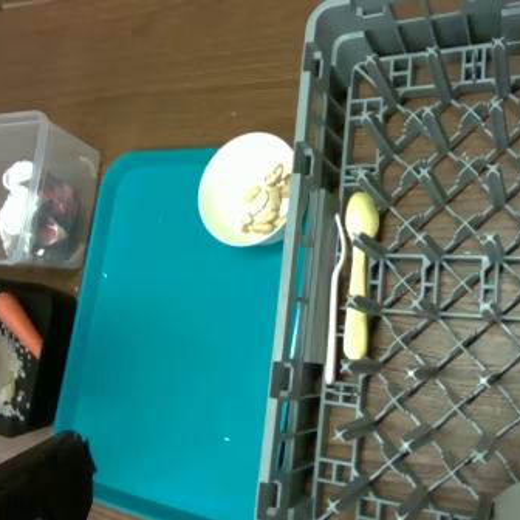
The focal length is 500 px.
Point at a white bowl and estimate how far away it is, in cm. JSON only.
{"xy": [256, 152], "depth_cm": 53.6}
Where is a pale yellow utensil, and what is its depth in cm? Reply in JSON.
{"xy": [362, 218], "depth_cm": 46.6}
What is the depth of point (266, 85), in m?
0.587
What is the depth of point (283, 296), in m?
0.416
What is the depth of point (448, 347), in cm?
44.4
